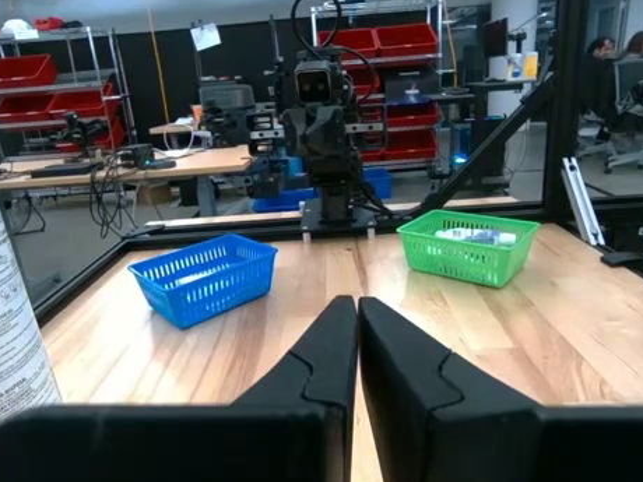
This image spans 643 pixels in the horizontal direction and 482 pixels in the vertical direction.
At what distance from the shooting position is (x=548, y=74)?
0.684m

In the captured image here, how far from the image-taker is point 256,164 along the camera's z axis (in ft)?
6.927

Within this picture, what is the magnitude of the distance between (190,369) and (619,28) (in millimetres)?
4935

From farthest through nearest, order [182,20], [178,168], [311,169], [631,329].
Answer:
[182,20], [178,168], [311,169], [631,329]

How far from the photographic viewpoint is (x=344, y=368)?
7.1 cm

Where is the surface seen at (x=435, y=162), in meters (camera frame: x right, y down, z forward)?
(1.108, -0.763, 4.425)

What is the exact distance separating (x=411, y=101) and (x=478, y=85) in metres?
0.579

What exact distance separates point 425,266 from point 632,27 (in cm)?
468.6

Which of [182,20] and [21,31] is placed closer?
[21,31]

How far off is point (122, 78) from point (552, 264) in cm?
419.2

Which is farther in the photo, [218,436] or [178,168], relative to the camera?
[178,168]

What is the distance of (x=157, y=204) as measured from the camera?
12.912ft

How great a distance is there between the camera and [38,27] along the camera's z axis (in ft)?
11.988

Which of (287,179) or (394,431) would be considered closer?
(394,431)

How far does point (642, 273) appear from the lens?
1.816 ft

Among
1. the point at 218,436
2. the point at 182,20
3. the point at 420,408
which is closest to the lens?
the point at 218,436

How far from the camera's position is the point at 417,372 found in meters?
0.068

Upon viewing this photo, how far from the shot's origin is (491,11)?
4187mm

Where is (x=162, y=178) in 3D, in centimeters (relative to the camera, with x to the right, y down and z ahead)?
(-70.5, -27.9, 199.7)

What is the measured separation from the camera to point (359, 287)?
1.889 ft

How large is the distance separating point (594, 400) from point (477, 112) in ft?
13.057

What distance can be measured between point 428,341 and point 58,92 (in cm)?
443.9

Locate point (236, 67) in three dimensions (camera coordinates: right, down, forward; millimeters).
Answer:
(-773, -1579, 4108)
